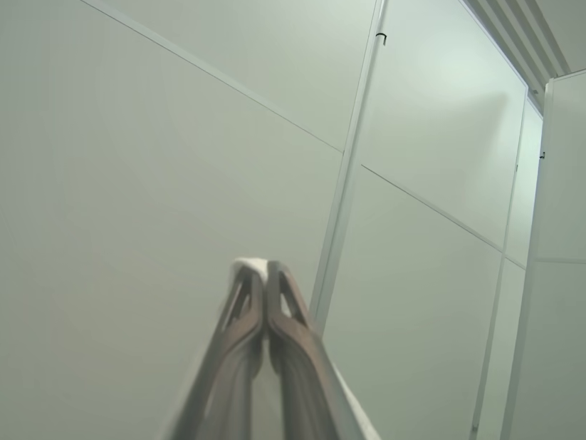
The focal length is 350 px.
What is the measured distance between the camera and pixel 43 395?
40.8 centimetres

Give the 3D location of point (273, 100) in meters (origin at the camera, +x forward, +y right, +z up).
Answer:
(0.639, -0.036, 0.212)

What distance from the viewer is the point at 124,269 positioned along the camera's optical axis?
0.477 meters

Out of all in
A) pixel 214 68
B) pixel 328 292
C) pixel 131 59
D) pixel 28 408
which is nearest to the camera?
pixel 28 408

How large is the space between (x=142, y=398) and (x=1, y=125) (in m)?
0.411

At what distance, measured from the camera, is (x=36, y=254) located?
0.415 m

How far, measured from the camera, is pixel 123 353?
0.470 metres

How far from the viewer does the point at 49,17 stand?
0.431 meters

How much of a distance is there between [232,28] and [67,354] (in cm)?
55.7

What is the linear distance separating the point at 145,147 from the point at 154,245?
0.143 metres

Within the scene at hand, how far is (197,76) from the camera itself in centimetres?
55.4

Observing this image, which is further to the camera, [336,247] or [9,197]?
[336,247]

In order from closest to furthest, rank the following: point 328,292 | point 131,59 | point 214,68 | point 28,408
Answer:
point 28,408, point 131,59, point 214,68, point 328,292

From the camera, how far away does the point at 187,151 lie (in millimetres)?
540

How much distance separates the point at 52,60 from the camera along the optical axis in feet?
1.424

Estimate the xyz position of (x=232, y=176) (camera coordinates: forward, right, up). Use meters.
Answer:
(0.584, -0.102, 0.072)

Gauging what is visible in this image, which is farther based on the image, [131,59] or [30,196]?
[131,59]

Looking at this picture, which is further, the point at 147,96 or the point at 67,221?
the point at 147,96

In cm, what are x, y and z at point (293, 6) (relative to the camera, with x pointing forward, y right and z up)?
(67.2, 0.0, 39.5)

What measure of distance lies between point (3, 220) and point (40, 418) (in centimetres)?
26.0

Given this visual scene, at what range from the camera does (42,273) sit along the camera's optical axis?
16.42 inches

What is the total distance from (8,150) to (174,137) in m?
0.213

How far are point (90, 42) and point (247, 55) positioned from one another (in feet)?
0.803
